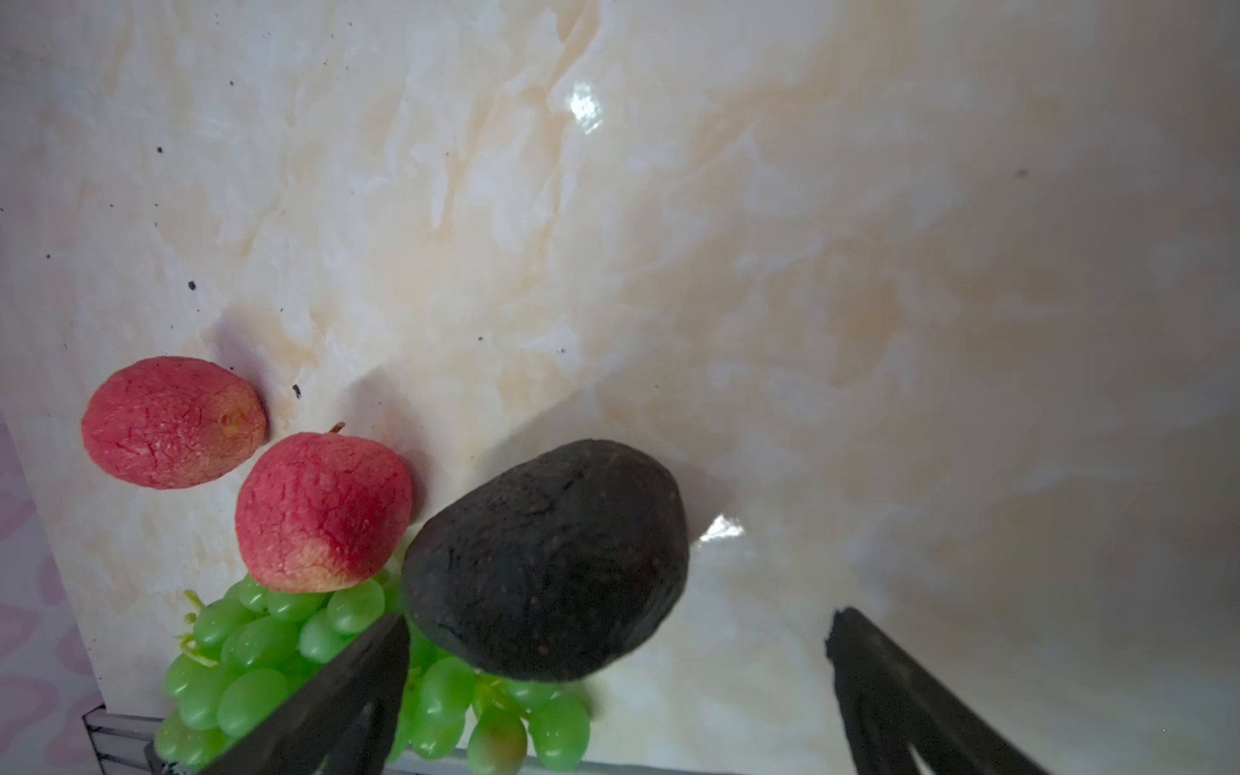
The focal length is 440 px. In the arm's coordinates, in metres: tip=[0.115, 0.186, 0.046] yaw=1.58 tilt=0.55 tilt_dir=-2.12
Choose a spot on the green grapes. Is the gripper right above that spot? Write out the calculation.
Green grapes: at (268, 644)
Where the gripper would land: (611, 635)
Offset right in the picture ~ -0.137 m
Offset up in the picture ~ -0.049 m
Picture right, in the arm's axes = (cos(yaw), sin(yaw)) = (cos(1.58), sin(1.58)) = (-0.009, 1.000)
Picture up, in the arm's axes = (-sin(yaw), cos(yaw)) = (-1.000, -0.009)
Move = offset right * picture right + offset up * picture up = -0.137 * (-0.009, 1.000) + (-0.049) * (-1.000, -0.009) = (0.050, -0.137) m
Goal = tip + move = (0.115, 0.186) + (0.050, -0.137) = (0.165, 0.049) m
Length of the move = sqrt(0.050**2 + (-0.137)**2) = 0.146 m
Lined up (within 0.02 m)? 0.146 >= 0.02, so no
